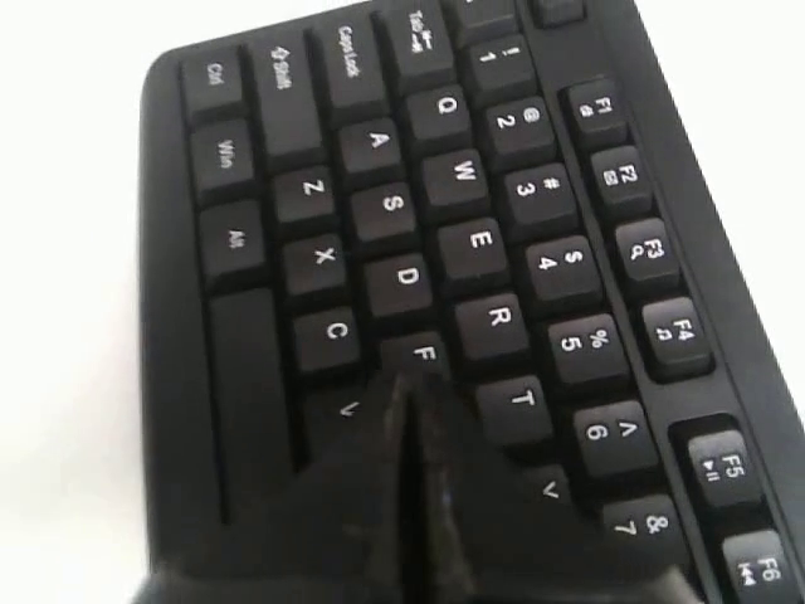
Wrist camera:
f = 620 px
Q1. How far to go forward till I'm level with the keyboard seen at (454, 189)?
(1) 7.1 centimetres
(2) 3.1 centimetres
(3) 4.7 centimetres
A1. 3

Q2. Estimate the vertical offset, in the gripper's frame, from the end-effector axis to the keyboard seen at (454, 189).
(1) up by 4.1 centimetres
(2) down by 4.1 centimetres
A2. 1

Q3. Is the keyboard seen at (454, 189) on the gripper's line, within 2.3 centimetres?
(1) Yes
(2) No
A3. 2

